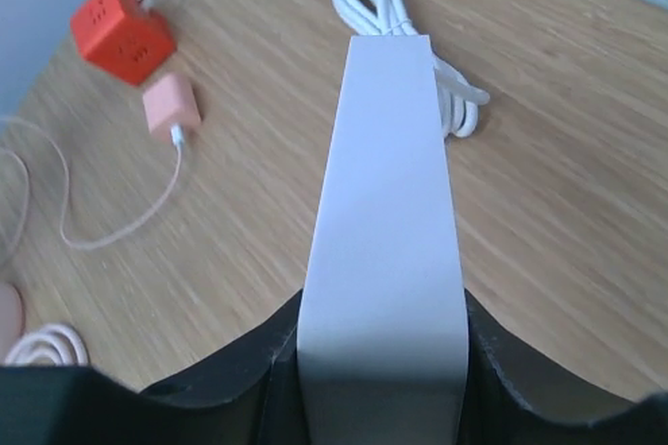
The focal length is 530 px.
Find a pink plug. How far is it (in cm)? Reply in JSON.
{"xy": [170, 104], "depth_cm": 43.8}
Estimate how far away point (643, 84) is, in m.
0.300
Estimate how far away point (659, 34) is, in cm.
30.2
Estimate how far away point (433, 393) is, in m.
0.095
